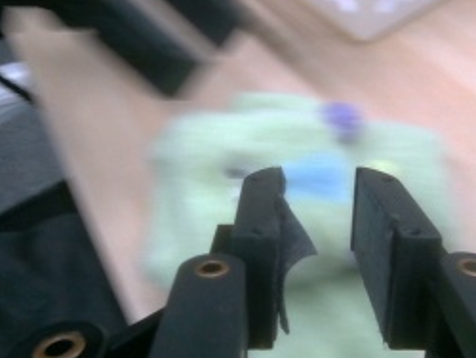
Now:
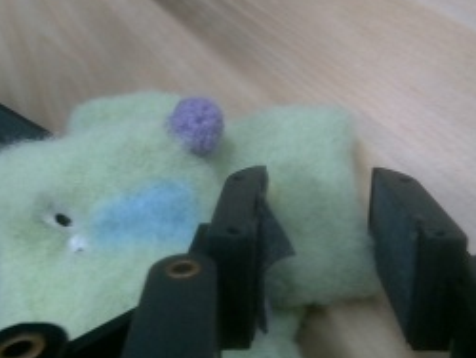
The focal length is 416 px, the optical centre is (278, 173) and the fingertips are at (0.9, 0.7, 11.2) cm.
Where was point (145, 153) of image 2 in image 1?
[308, 134]
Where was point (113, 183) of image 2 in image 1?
[285, 151]
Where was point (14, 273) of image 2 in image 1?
[199, 206]
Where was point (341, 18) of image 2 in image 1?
[405, 80]
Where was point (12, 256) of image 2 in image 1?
[195, 193]
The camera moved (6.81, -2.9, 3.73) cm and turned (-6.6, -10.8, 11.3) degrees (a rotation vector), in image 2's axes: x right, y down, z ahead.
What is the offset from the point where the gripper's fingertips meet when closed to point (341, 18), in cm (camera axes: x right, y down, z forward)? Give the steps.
Match in image 1: (405, 80)
Lens distortion: small
Corrected for the turn = (405, 80) rotated by (6.6, 10.8, -11.3) degrees = (475, -16)
Disparity in x = 475 − 341 = 134 px
Pixels from centre = 475 − 278 = 197 px
Depth = (focal length × move right − pixels from centre × move ahead) / disparity = (416 × 6.81 − 197 × 3.73) / 134 = (2832.96 − 734.81) / 134 = 2098.15 / 134 = 15.7 cm
Right of the camera = (x − centre x) × depth / focal length = (341 − 278) × 15.7 / 416 = 2.4 cm
Down from the camera = (y − centre y) × depth / focal length = (18 − 173) × 15.7 / 416 = -5.8 cm
From the fingertips = (right, down, depth) − fingertips = (2.4, -5.8, 15.7) − (0.9, 0.7, 11.2) = (1.5, -6.5, 4.5) cm
Would the fingertips close on that exact spot? no
